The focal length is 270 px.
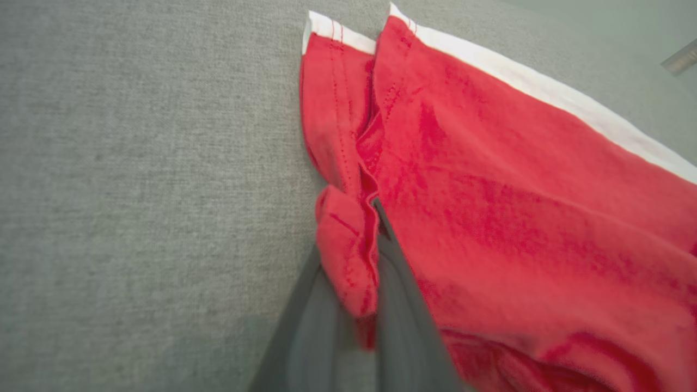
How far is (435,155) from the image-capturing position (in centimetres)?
11.7

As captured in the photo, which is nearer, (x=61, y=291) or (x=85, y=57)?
(x=61, y=291)

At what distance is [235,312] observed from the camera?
0.079m

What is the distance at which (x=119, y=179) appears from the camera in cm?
8.5

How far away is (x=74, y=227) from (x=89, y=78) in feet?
0.197

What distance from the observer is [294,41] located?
0.137m

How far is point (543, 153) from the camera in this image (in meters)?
0.137

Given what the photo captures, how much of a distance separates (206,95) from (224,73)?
0.048ft

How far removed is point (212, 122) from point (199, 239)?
46 millimetres

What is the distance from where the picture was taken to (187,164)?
0.093 metres

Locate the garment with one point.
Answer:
(348, 261)

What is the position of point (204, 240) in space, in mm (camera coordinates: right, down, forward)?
(-46, 17, 84)

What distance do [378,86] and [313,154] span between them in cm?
4.8

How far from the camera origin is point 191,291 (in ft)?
0.255

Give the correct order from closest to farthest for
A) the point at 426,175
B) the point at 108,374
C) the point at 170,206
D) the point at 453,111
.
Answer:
the point at 108,374 < the point at 170,206 < the point at 426,175 < the point at 453,111

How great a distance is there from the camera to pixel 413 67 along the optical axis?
137 mm

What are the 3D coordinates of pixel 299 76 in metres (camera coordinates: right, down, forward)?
(-0.023, -0.053, 0.126)

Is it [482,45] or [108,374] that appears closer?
[108,374]
